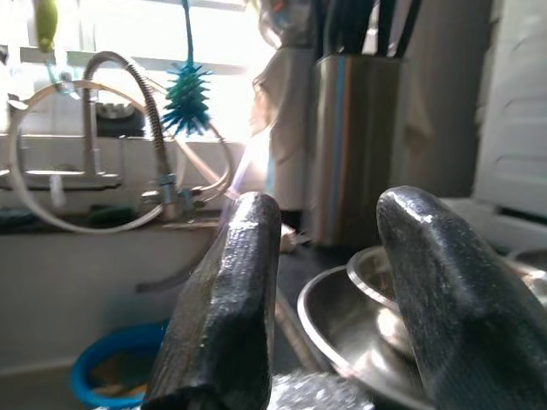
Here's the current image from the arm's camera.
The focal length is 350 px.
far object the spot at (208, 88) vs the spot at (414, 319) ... the spot at (208, 88)
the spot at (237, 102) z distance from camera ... 60.4 centimeters
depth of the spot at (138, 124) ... 56.1 centimeters
